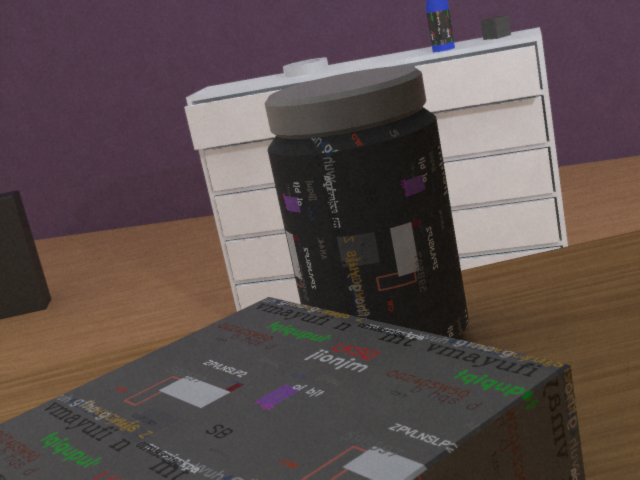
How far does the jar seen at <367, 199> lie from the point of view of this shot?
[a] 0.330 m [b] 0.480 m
[a] 0.330 m
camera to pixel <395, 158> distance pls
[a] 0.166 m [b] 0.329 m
[b] 0.329 m
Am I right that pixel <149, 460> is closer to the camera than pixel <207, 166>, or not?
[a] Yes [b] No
[a] Yes
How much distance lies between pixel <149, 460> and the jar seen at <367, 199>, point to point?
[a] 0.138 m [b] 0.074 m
[a] 0.138 m
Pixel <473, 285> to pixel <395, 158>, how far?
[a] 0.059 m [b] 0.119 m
[b] 0.119 m
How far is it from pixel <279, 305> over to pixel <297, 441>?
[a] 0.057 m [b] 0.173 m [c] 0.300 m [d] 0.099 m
[d] 0.099 m
